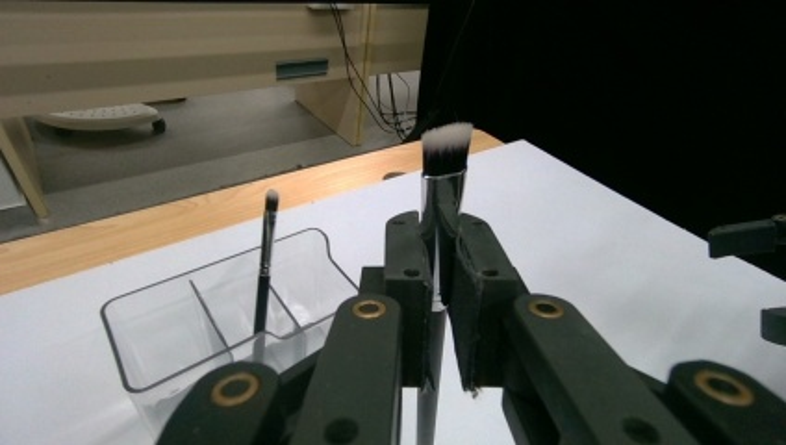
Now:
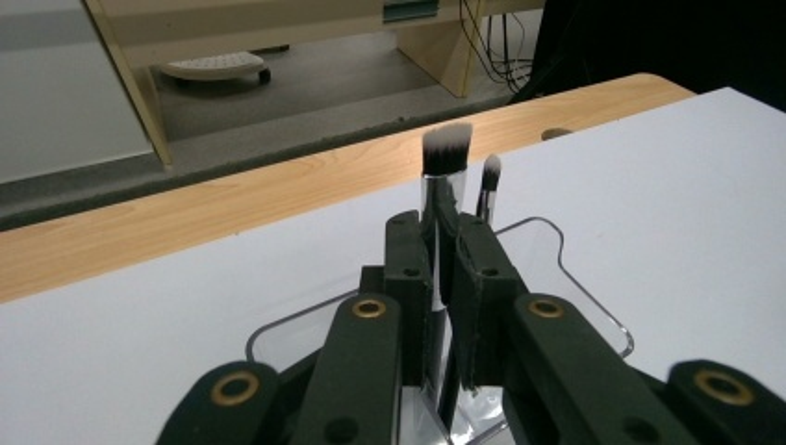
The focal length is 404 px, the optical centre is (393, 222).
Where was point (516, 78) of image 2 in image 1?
[405, 128]
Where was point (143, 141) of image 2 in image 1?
[14, 194]
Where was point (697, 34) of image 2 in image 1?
[534, 96]
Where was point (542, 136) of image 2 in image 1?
[383, 177]
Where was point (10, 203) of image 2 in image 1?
out of view
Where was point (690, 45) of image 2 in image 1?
[530, 104]
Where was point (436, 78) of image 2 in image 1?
[333, 129]
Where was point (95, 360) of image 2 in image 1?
out of view
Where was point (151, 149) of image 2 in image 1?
[23, 202]
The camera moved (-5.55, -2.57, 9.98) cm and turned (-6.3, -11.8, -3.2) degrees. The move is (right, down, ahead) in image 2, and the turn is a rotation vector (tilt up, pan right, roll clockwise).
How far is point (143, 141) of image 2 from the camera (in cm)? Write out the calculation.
Same point in image 1: (14, 194)
Lens distortion: small
With the camera's turn undone = (14, 194) rotated by (6.3, 11.8, 3.2) degrees = (145, 140)
Disparity in x = 145 - 143 = 2 px, too small to triangulate
Estimated depth ≈ 122.4 cm
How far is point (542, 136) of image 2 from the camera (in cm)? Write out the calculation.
Same point in image 1: (383, 177)
Lens distortion: small
With the camera's turn undone = (383, 177) rotated by (6.3, 11.8, 3.2) degrees = (472, 132)
Disparity in x = 472 - 542 = -70 px
Pixels from centre = 472 - 393 = 79 px
Depth = (focal length · move right - pixels from centre · move ahead) / disparity = (404 · (-5.55) - 79 · 9.98) / (-70) = (-2242.2 - 788.42) / (-70) = -3030.62 / (-70) = 43.3 cm
